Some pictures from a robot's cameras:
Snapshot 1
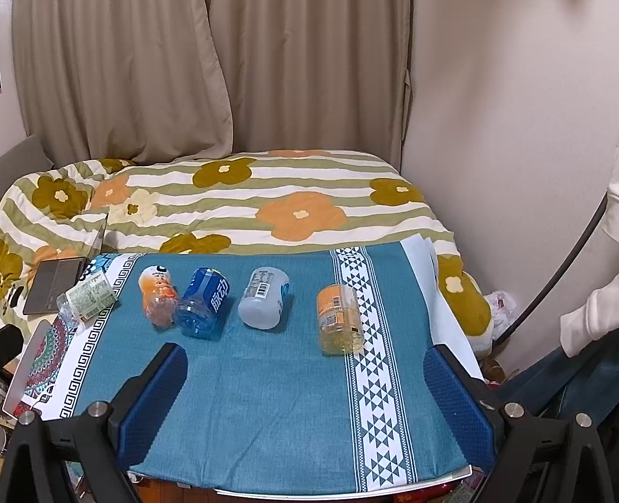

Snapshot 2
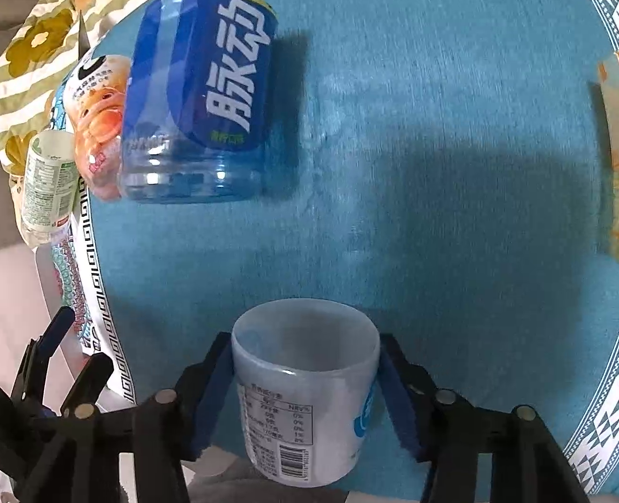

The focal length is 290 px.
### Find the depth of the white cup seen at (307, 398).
Approximately 8 centimetres.

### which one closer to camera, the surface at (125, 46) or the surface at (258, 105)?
The surface at (258, 105) is closest.

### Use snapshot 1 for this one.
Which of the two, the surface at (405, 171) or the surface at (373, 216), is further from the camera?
The surface at (405, 171) is the more distant one.

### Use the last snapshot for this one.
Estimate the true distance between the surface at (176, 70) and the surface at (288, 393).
Roughly 12 centimetres.

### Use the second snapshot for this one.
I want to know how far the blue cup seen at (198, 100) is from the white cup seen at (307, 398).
10 centimetres or so.

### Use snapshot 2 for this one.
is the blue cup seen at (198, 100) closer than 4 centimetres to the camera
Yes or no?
No

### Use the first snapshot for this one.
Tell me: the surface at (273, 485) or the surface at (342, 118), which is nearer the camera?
The surface at (273, 485) is nearer.

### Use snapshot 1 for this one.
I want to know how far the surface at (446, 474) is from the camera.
The surface at (446, 474) sits about 23 centimetres away.

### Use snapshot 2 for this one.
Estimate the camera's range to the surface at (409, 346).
About 13 centimetres.

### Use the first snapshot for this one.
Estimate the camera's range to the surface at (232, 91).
128 centimetres from the camera.

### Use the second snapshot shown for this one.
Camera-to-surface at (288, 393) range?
Maybe 9 centimetres.

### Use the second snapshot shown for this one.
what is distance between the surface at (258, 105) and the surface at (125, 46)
Close to 19 centimetres.

